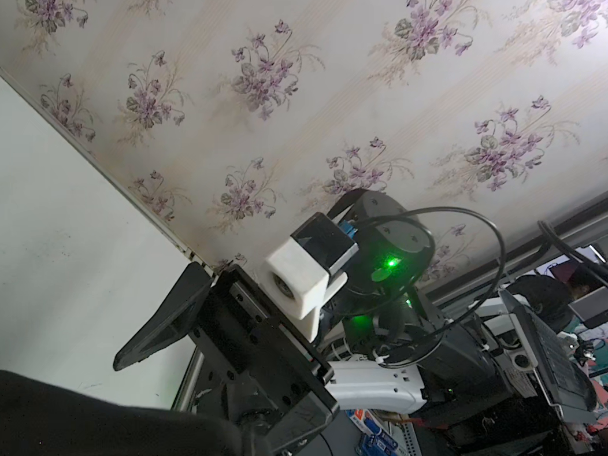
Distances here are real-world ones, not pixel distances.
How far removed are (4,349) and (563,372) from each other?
86.4cm

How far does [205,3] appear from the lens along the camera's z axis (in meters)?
0.587

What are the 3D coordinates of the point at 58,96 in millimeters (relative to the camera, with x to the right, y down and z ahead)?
(-451, -227, 658)

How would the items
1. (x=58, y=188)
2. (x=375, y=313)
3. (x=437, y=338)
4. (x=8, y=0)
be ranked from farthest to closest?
(x=8, y=0) > (x=58, y=188) > (x=437, y=338) > (x=375, y=313)

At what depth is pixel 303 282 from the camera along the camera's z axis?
0.669 feet

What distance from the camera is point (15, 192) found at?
18.87 inches

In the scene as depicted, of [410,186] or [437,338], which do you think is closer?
[437,338]

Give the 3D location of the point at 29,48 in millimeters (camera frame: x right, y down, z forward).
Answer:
(-480, -294, 619)

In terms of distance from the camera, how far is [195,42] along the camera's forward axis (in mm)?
612

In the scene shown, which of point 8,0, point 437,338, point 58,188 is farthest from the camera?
point 8,0

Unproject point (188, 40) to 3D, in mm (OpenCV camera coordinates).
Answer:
(-189, -282, 611)

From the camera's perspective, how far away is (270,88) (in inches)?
25.31

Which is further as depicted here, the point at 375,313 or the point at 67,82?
the point at 67,82

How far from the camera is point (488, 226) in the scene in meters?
0.729

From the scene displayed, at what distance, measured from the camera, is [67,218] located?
20.75 inches

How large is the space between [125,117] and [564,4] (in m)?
0.674

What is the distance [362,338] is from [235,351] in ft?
0.399

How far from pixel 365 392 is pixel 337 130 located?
383mm

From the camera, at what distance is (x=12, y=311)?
0.404m

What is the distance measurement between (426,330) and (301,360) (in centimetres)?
15.5

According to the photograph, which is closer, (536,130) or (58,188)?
(58,188)

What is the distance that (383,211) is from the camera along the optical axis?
0.302 meters

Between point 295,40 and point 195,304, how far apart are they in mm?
474
